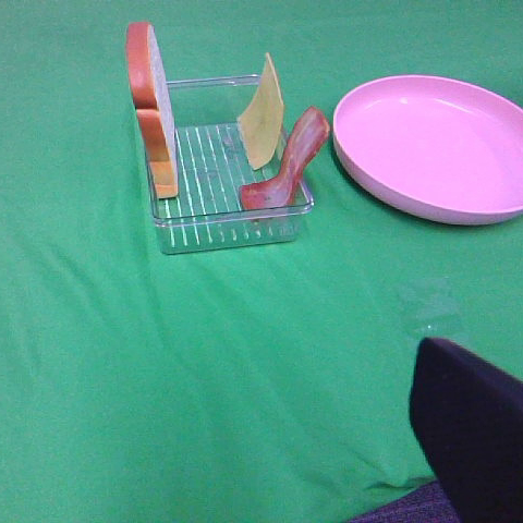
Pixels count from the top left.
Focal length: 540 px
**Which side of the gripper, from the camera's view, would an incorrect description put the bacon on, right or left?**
Left

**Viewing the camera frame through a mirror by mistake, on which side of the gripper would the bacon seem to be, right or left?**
Left

